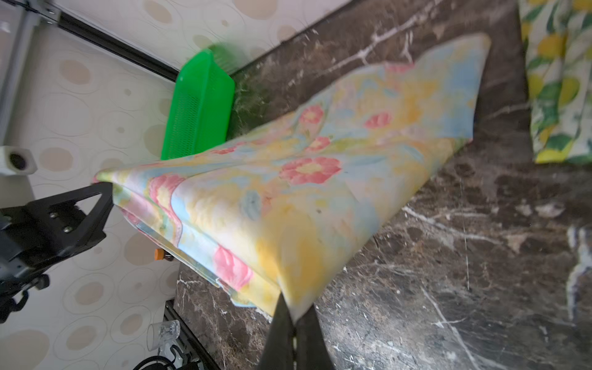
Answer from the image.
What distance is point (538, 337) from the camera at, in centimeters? Somewhere near 17.8 centimeters.
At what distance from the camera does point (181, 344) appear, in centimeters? Close to 59.4 centimeters.
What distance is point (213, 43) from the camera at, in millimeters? Around 562 millimeters.
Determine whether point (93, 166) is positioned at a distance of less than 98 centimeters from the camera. yes
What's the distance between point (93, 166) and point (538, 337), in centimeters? They're about 89.9 centimeters apart.
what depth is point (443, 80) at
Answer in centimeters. Depth: 23.8 centimeters.
